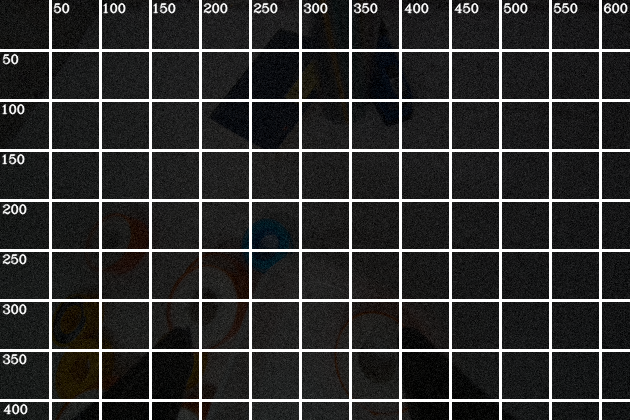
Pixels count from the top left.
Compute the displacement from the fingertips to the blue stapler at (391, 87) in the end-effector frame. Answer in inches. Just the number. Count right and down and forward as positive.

[+4.5, -3.0, +9.5]

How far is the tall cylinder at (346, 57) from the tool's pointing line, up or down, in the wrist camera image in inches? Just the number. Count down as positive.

-4.0

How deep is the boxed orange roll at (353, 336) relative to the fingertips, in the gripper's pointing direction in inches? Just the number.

3.0

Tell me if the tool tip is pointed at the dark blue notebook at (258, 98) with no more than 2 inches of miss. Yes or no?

no

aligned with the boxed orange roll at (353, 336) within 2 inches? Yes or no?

no

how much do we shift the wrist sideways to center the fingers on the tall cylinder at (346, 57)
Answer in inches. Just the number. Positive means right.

+2.1

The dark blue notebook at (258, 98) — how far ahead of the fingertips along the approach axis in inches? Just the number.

12.3

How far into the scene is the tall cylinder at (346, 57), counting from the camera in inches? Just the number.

9.1

